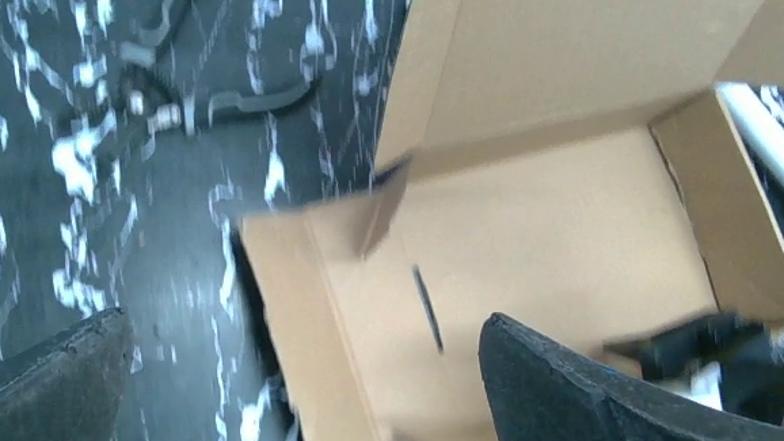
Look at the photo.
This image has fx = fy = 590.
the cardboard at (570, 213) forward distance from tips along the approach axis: 231 millimeters.
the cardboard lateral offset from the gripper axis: Right by 201 millimeters.
